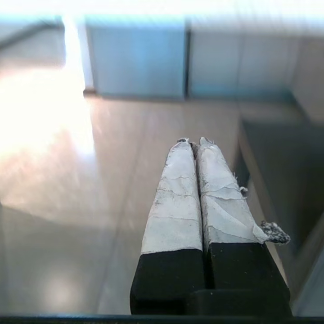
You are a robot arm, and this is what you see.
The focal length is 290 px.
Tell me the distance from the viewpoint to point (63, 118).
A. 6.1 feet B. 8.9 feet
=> A
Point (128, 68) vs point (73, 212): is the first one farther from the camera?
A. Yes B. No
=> A
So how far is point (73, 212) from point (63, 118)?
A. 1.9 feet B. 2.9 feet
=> B
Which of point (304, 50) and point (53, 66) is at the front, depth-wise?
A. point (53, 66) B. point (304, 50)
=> B
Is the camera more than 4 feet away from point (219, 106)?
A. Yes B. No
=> A
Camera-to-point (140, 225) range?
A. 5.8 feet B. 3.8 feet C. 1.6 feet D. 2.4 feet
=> B
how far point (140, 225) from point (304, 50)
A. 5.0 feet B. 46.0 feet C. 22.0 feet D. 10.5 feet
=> A
